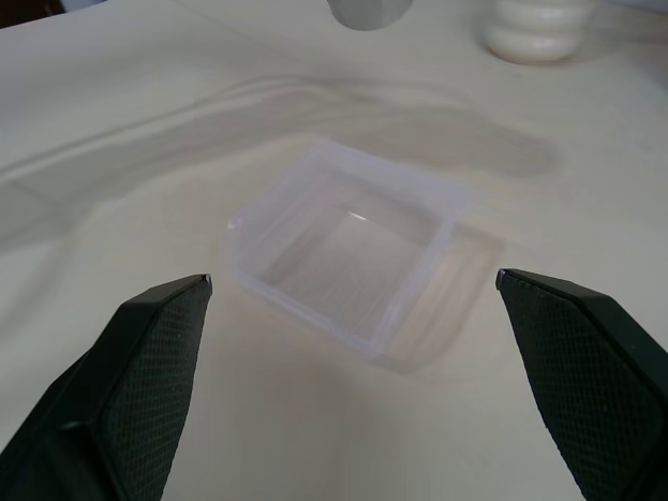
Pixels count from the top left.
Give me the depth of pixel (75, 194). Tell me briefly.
31.3 cm, roughly.

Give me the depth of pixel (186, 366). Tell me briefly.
8.4 cm, roughly.

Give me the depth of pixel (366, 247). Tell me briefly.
27.0 cm, roughly.

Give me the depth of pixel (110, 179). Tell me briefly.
32.3 cm, roughly.

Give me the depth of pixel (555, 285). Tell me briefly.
8.5 cm, roughly.

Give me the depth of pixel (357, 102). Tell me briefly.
39.0 cm, roughly.

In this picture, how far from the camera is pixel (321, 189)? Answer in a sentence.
It's about 30.6 cm away.

